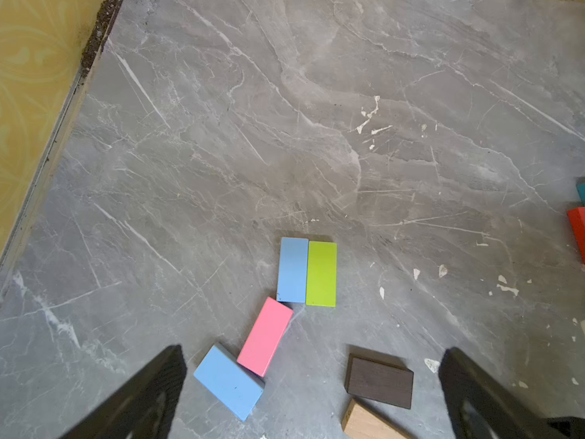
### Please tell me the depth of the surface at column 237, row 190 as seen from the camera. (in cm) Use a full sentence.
The estimated depth of the surface at column 237, row 190 from the camera is 30.8 cm.

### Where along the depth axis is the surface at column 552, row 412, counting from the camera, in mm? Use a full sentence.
The camera is separated from the surface at column 552, row 412 by 246 mm.

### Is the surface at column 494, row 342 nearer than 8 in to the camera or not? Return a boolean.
False

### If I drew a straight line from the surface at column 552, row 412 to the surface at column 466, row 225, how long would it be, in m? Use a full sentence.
Going straight from the surface at column 552, row 412 to the surface at column 466, row 225 covers 0.183 m.

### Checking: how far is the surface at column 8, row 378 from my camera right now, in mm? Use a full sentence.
In this image, the depth of the surface at column 8, row 378 is roughly 264 mm.

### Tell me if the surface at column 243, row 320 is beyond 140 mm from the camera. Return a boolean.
True

